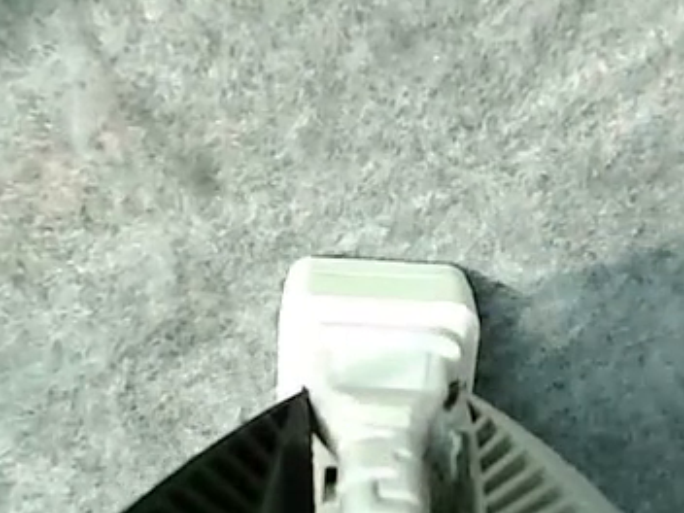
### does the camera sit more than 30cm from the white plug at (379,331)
no

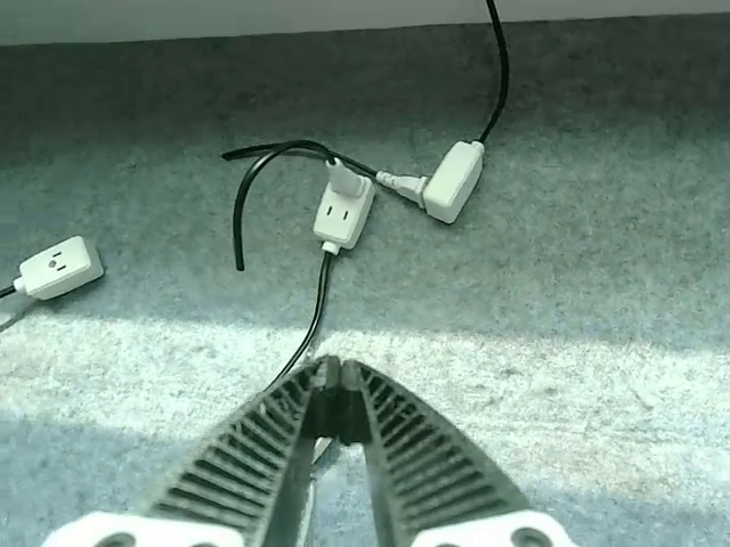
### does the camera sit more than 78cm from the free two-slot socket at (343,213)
no

